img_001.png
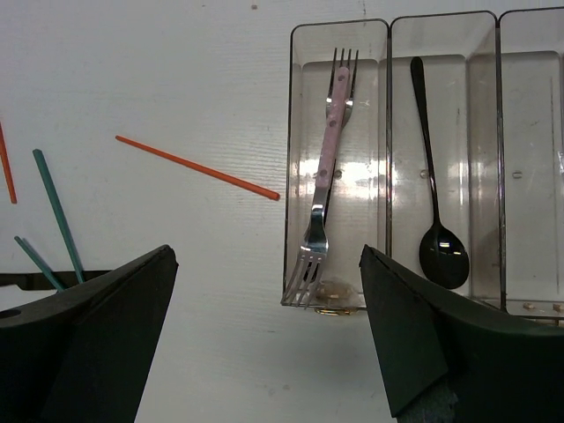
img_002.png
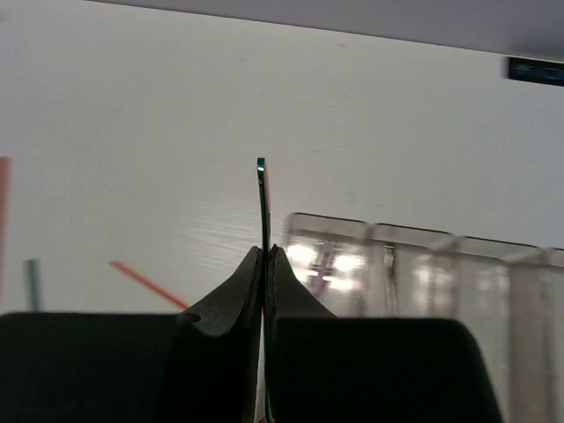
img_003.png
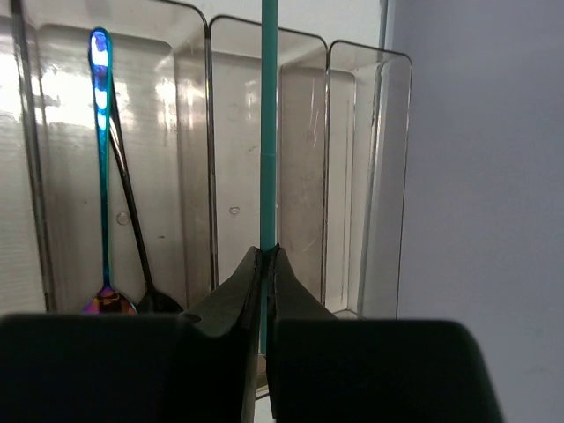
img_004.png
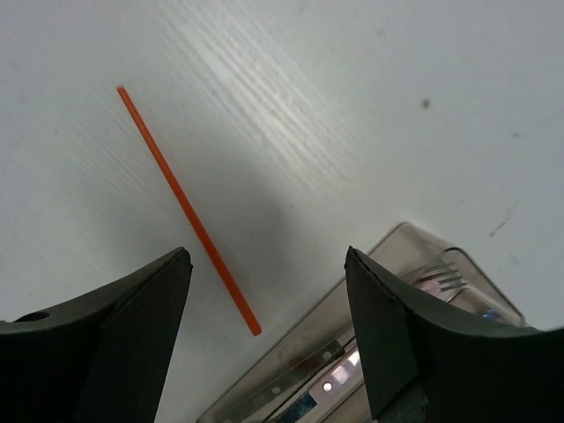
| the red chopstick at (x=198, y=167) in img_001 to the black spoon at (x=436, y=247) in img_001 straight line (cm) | 23.5 |
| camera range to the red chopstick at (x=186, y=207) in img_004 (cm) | 22.9 |
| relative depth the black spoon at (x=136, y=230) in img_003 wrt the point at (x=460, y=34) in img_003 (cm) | -8.4 |
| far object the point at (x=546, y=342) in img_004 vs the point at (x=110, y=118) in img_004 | point at (x=110, y=118) in img_004 |
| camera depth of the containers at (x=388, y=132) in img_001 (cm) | 29.1 |
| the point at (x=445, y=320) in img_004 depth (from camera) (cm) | 7.4 |
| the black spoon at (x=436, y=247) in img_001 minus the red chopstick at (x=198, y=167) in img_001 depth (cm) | -5.2 |
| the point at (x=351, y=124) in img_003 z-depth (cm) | 30.8 |
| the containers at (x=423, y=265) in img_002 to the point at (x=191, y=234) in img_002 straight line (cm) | 25.8 |
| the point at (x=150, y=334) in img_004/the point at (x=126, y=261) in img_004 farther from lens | point at (x=126, y=261) in img_004 |
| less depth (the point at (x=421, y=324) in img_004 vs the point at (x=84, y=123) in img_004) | point at (x=421, y=324) in img_004 |
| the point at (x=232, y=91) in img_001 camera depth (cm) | 34.9 |
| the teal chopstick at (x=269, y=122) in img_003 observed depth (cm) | 12.1 |
